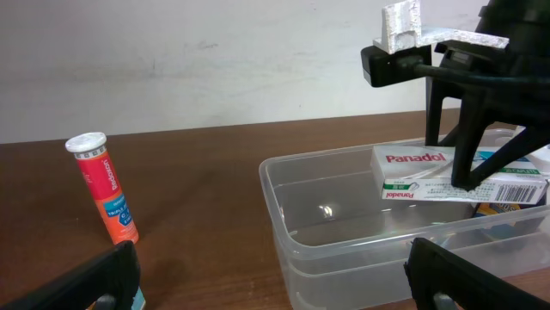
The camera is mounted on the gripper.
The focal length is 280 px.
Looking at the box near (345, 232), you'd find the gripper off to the left in this shot.
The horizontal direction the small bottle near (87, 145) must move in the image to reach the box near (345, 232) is right.
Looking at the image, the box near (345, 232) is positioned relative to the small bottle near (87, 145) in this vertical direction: down.
